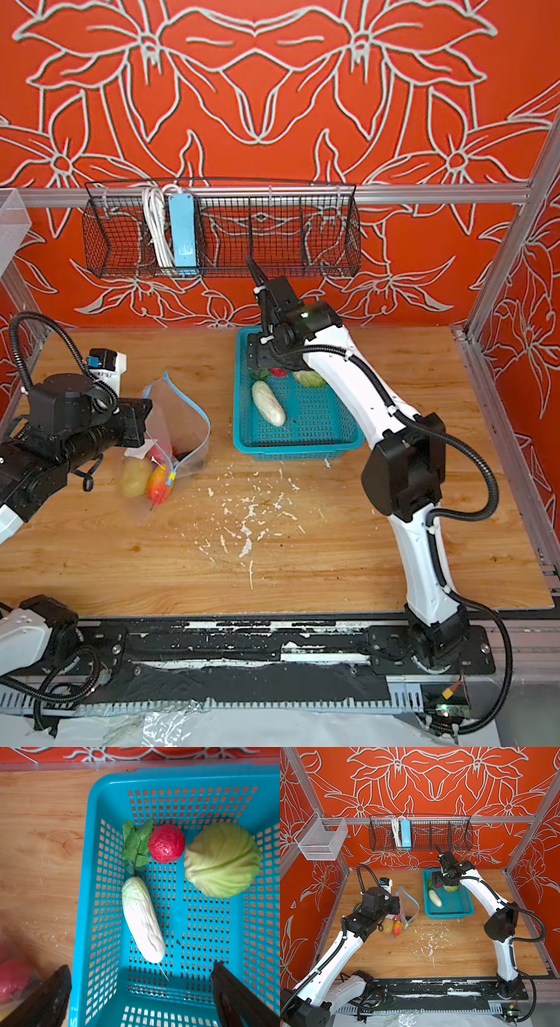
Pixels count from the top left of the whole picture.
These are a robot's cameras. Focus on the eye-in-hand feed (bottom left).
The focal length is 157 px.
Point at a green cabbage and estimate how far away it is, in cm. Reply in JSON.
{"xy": [222, 859], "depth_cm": 19.5}
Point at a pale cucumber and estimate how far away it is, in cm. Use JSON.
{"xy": [142, 919], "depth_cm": 23.8}
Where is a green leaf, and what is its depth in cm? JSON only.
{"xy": [136, 846], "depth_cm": 26.4}
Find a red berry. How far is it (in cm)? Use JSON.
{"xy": [166, 844], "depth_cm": 23.6}
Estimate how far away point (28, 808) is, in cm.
34.6
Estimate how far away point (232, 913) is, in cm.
26.4
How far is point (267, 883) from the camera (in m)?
0.212
